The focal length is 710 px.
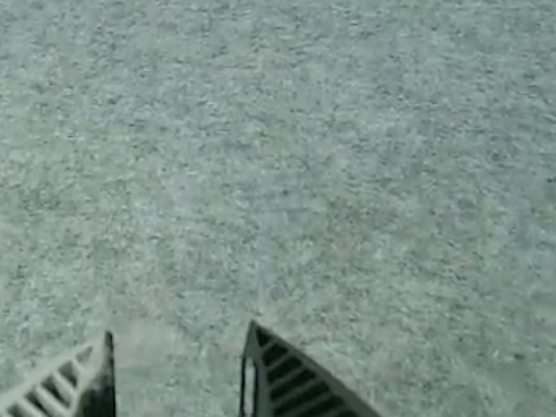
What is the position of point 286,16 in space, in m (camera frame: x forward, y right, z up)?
(0.363, 0.004, 0.096)

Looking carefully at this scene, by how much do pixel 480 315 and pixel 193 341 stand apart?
9.8 cm

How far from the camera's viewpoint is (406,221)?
10.95 inches

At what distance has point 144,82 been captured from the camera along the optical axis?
12.74 inches

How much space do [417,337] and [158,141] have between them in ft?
0.433

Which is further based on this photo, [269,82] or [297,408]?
[269,82]

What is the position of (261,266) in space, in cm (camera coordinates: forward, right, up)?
(25.9, -0.6, -2.1)

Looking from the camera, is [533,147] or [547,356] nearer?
[547,356]

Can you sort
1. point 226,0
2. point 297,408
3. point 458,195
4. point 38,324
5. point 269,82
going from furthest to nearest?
point 226,0 > point 269,82 > point 458,195 > point 38,324 > point 297,408

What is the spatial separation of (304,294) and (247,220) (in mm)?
39

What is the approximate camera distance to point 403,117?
318 mm

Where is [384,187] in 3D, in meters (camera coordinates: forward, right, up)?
(0.289, 0.042, 0.008)

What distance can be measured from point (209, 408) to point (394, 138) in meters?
0.145

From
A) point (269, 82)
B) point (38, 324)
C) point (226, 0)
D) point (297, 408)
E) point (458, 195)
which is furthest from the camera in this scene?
point (226, 0)

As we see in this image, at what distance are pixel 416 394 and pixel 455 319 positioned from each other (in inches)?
1.30

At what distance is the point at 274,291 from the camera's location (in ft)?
0.828

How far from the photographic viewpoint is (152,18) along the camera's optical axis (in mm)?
357

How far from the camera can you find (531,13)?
37.4 centimetres

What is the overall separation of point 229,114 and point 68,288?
110 mm

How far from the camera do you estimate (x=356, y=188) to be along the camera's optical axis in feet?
0.946

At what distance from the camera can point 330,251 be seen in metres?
0.266

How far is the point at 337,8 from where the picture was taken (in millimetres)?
369

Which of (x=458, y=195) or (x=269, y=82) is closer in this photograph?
(x=458, y=195)
